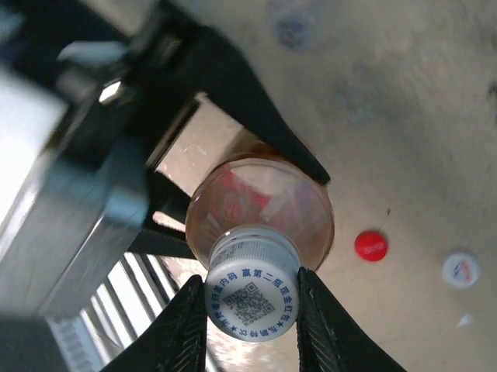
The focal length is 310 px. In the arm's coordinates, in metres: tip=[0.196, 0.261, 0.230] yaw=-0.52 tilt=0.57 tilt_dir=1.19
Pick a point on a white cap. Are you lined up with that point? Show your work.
White cap: pixel (251, 293)
Spot straight below the gripper: (253, 287)
Gap right in the image ≈ 0.000 m
Gap up in the image ≈ 0.001 m
Image right, in the arm's axes = (cos(yaw), sin(yaw)) = (cos(-0.52), sin(-0.52)) = (0.868, -0.497)
Image up, in the arm's axes = (-sin(yaw), cos(yaw)) = (0.497, 0.868)
Move = gap right * image right + gap up * image up = 0.000 * (0.868, -0.497) + 0.001 * (0.497, 0.868) = (0.000, 0.001) m
Target = tip + move = (0.196, 0.261) + (0.000, 0.001) = (0.196, 0.262) m
Length of the move = sqrt(0.000^2 + 0.001^2) = 0.001 m
Lined up (within 0.02 m)? 0.001 < 0.02, so yes
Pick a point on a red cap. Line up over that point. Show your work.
Red cap: pixel (370, 245)
Spot straight below the gripper: (253, 287)
Gap right in the image ≈ 0.093 m
Gap up in the image ≈ -0.012 m (measured parallel to the ground, though from here the point appears above the landing spot)
Image right, in the arm's axes = (cos(yaw), sin(yaw)) = (cos(-0.52), sin(-0.52)) = (0.868, -0.497)
Image up, in the arm's axes = (-sin(yaw), cos(yaw)) = (0.497, 0.868)
Move = gap right * image right + gap up * image up = 0.093 * (0.868, -0.497) + (-0.012) * (0.497, 0.868) = (0.075, -0.057) m
Target = tip + move = (0.196, 0.261) + (0.075, -0.057) = (0.271, 0.204) m
Length of the move = sqrt(0.075^2 + (-0.057)^2) = 0.094 m
Lined up before moving (within 0.02 m)? 0.094 >= 0.02, so no
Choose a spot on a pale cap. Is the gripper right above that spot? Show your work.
Pale cap: pixel (460, 270)
Spot straight below the gripper: (253, 287)
Gap right in the image ≈ 0.174 m
Gap up in the image ≈ -0.035 m (measured parallel to the ground, though from here the point appears above the landing spot)
Image right, in the arm's axes = (cos(yaw), sin(yaw)) = (cos(-0.52), sin(-0.52)) = (0.868, -0.497)
Image up, in the arm's axes = (-sin(yaw), cos(yaw)) = (0.497, 0.868)
Move = gap right * image right + gap up * image up = 0.174 * (0.868, -0.497) + (-0.035) * (0.497, 0.868) = (0.134, -0.117) m
Target = tip + move = (0.196, 0.261) + (0.134, -0.117) = (0.330, 0.144) m
Length of the move = sqrt(0.134^2 + (-0.117)^2) = 0.178 m
Lined up (within 0.02 m)? 0.178 >= 0.02, so no
